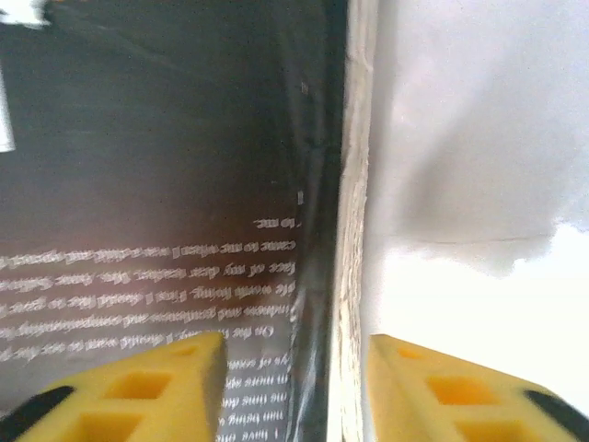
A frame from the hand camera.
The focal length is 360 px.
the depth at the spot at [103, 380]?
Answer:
It's 6.7 centimeters away.
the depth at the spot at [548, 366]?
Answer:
It's 10.4 centimeters away.
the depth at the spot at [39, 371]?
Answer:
It's 10.8 centimeters away.
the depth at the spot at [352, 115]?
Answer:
It's 9.9 centimeters away.
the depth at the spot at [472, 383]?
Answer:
It's 6.9 centimeters away.
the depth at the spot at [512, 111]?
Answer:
It's 8.6 centimeters away.
